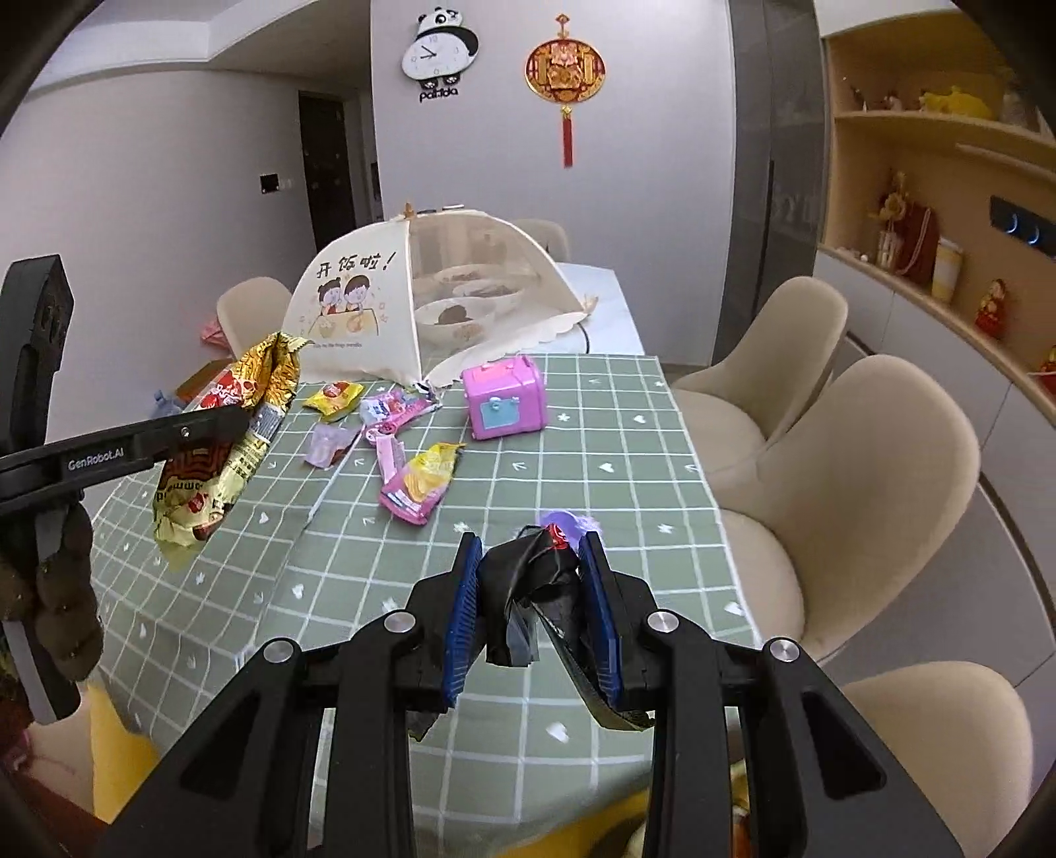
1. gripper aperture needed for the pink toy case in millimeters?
About 88 mm
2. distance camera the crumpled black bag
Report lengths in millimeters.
About 100 mm
